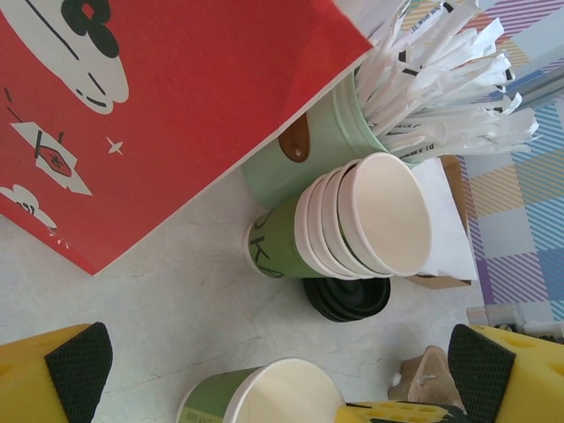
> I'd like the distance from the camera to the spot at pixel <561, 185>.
24.0 in.
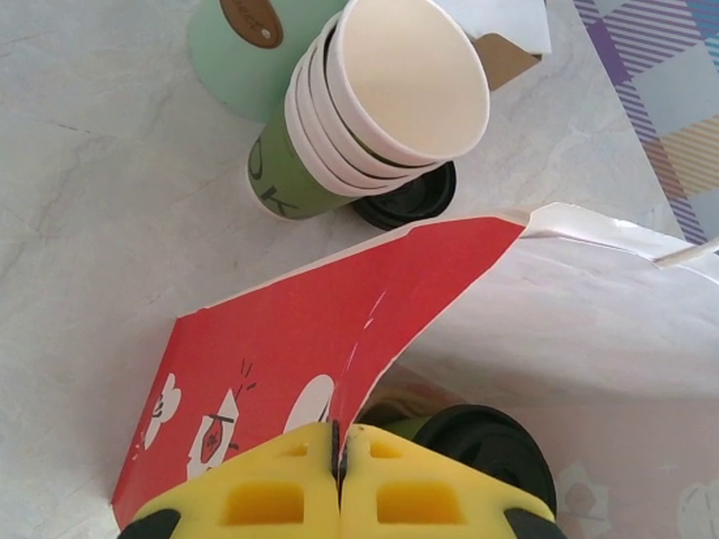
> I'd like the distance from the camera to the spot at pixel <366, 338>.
4.5 in.
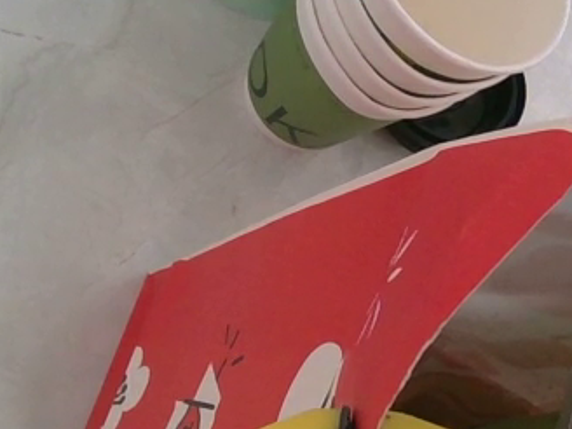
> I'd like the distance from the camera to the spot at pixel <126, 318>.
12.5 in.
